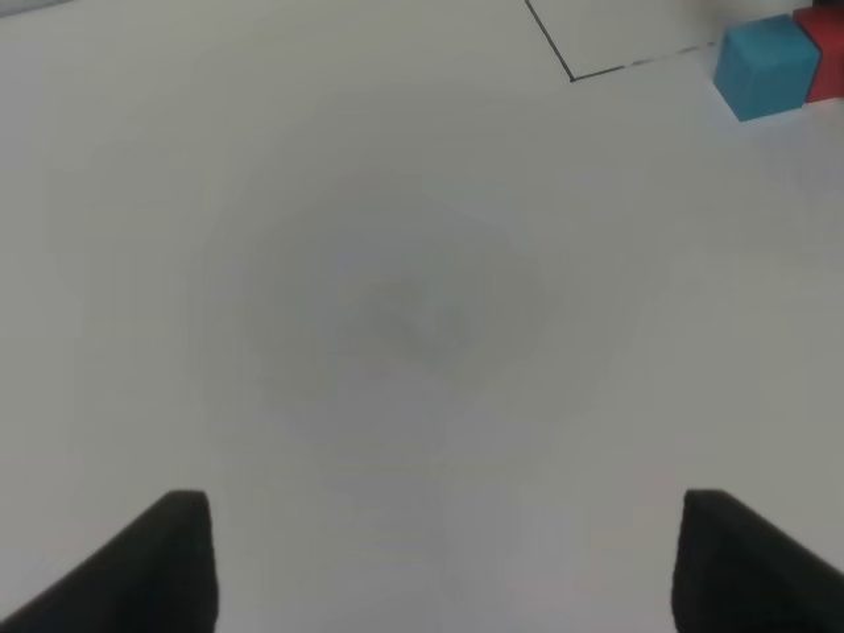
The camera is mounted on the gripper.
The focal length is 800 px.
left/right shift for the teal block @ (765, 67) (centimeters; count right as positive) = +17.4
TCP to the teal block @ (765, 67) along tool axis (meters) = 0.338
